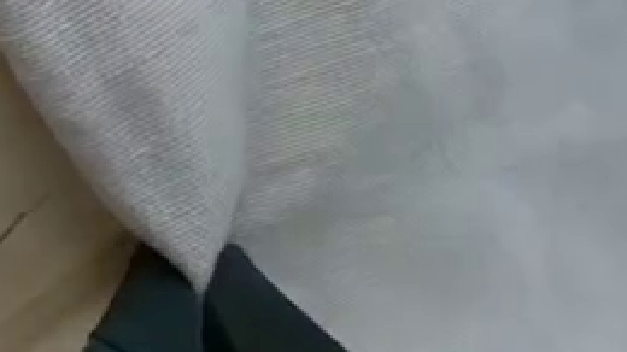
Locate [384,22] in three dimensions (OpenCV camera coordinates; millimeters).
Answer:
(12, -27, 141)

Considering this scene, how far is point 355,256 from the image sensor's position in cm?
15.0

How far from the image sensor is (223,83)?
0.395 feet

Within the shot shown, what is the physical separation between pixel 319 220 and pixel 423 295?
30 millimetres

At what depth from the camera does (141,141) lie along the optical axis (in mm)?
108

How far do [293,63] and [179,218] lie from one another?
0.04 m

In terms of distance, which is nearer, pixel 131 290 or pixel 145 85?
pixel 131 290

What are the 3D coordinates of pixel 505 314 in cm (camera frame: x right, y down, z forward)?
(3.8, 2.8, 17.3)

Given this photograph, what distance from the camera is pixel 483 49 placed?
157 mm

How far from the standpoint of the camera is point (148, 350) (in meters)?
0.07

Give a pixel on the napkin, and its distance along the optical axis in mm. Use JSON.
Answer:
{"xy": [174, 203], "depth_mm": 109}

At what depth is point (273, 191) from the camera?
0.14 meters

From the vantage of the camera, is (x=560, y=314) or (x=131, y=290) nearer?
(x=131, y=290)

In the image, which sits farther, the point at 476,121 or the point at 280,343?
the point at 476,121

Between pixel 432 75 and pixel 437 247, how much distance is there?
3.3 centimetres

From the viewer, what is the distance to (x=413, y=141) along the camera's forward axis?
0.15 m

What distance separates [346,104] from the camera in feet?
0.46
